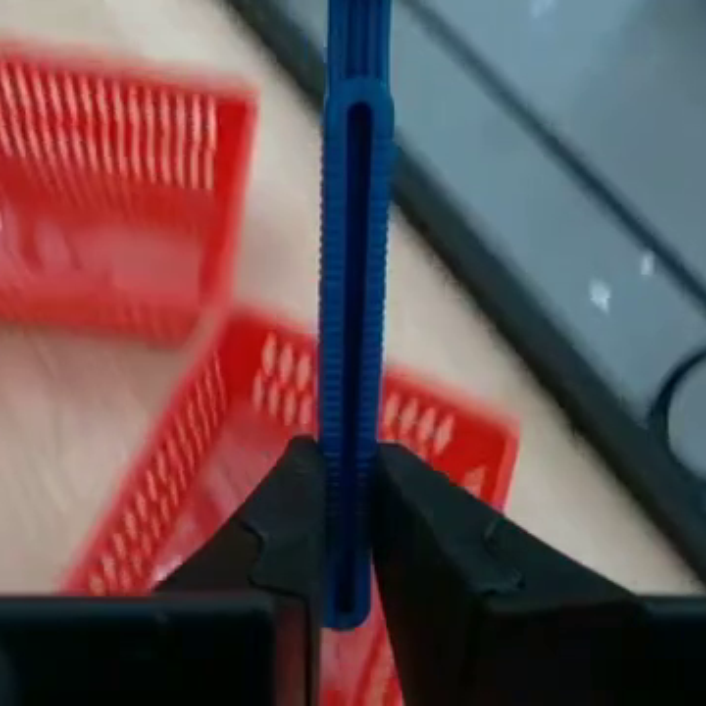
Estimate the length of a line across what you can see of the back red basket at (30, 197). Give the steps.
Physical size ≈ 11.3 cm
Edge pixels: (7, 317), (48, 53)
Apparent size = √((48 - 7)² + (317 - 53)²) = 267 px
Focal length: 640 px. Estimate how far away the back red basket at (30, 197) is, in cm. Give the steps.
Depth = focal length × physical size / apparent size = 640 × 11.3 / 267 = 27.1 cm
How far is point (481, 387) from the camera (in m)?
0.287
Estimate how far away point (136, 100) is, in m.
0.274
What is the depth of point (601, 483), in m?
0.274
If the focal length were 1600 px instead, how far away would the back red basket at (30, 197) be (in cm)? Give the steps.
Depth = focal length × physical size / apparent size = 1600 × 11.3 / 267 = 67.7 cm
